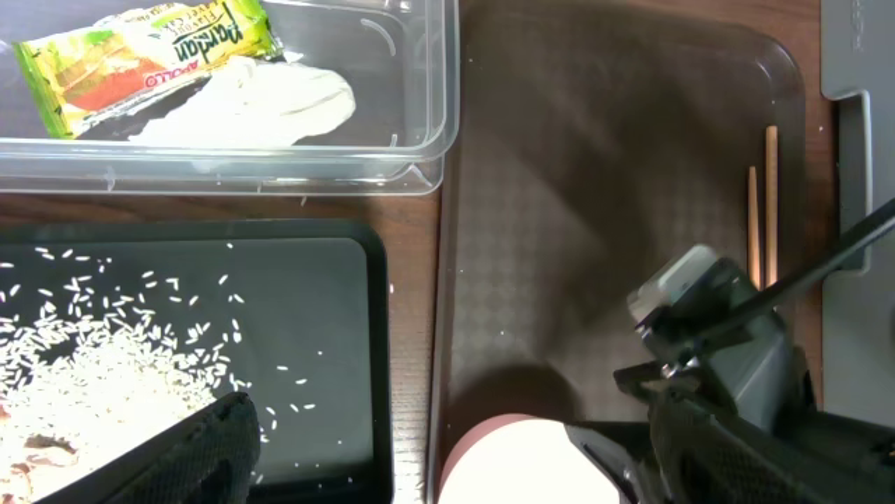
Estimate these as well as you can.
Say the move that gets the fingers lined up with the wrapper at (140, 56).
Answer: left by 18 cm and up by 6 cm
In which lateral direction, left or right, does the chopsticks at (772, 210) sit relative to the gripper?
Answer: right
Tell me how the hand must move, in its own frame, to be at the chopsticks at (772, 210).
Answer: right by 27 cm, down by 6 cm and forward by 28 cm
